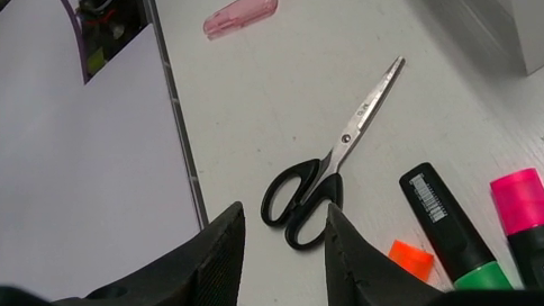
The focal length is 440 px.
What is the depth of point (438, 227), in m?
0.262
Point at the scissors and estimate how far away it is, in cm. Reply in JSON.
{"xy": [320, 181], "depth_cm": 32.7}
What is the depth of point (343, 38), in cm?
35.7
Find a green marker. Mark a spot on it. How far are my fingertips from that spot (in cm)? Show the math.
Where the fingertips would meet: pixel (284, 214), depth: about 14.9 cm
Green marker: pixel (468, 260), depth: about 24.7 cm
Forward = object depth - fingertip depth = 24.7 - 14.9 = 9.8 cm
Right of the fingertips: about 9.9 cm
Down from the fingertips: about 3.7 cm
Distance = sqrt(forward^2 + right^2 + down^2) = sqrt(9.8^2 + 9.9^2 + 3.7^2) = 14.4 cm
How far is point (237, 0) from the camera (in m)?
0.430
